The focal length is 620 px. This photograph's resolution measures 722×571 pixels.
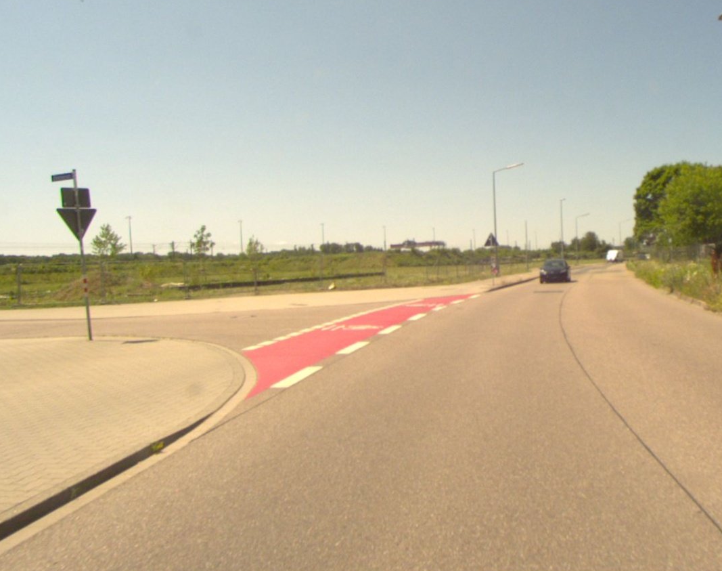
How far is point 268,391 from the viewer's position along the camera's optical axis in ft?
29.2

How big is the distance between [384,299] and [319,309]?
3.69 m

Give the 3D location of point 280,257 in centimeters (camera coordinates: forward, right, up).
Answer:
(3434, -381, 150)

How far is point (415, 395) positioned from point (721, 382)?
401 cm

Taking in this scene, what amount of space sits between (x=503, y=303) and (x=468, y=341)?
10.0 m

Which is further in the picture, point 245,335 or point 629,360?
point 245,335

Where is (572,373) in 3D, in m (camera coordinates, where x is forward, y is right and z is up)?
(8.61, 3.14, -1.30)

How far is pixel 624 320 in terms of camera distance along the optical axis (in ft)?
48.7

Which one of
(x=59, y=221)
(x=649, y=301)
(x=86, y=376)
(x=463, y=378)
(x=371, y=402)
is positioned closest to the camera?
(x=371, y=402)

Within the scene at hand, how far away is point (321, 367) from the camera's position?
1049cm

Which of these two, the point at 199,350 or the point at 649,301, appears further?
the point at 649,301

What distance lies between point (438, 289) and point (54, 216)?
63.8ft

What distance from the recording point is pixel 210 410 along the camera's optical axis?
7894mm

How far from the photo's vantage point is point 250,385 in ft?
30.9

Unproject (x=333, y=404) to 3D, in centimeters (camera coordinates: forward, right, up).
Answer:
(777, -24, -143)

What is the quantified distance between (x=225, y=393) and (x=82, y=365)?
4428 mm

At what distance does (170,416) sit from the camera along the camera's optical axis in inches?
302

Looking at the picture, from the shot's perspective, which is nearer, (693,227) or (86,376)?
(86,376)

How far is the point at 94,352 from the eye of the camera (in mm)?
14105

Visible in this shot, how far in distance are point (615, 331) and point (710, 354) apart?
3.36m

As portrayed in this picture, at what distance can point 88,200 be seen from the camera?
1564cm

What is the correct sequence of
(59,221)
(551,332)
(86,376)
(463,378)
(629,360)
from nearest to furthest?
(463,378) < (629,360) < (86,376) < (551,332) < (59,221)

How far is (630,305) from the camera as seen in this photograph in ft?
61.5
